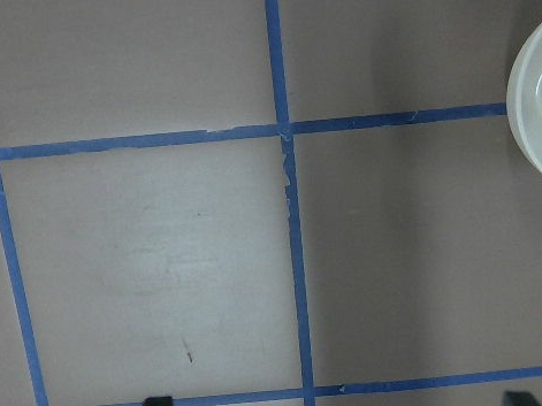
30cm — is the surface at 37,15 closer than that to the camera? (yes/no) No
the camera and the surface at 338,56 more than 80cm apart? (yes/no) No
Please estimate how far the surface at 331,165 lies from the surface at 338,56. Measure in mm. Approx. 85mm
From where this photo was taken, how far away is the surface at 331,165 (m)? Approx. 0.436m
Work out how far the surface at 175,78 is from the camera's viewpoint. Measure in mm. Approx. 425mm
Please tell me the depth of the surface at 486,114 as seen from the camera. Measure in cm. Approx. 42.5cm
